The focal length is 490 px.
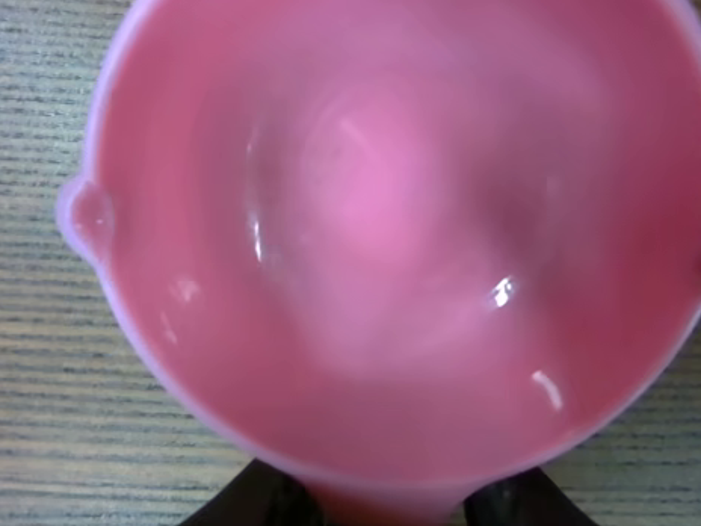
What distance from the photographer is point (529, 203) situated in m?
0.087

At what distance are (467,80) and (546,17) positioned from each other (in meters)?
0.016

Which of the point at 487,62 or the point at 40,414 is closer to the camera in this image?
the point at 487,62

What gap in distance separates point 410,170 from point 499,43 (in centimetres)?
2.6

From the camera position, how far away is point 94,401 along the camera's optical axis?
10.2cm

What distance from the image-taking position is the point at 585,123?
3.25 inches

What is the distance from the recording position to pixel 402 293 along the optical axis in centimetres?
8.9

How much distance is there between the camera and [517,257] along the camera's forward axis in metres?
0.088

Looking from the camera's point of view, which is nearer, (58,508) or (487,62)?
(487,62)

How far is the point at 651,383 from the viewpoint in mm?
94

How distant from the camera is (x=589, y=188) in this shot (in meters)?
0.084

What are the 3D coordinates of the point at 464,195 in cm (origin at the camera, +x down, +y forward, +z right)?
(-1.2, 8.7, 2.1)

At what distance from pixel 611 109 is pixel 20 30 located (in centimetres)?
10.7

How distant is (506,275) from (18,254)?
0.304ft

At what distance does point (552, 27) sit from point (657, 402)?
76 mm

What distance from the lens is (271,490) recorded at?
65 mm

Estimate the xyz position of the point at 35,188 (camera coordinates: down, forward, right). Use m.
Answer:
(-0.014, 0.098, -0.059)

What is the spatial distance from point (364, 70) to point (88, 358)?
0.251 feet

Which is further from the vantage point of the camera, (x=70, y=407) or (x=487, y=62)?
(x=70, y=407)

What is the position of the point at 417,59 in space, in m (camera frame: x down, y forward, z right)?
(-0.035, 0.084, 0.012)

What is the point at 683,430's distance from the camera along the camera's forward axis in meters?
0.095
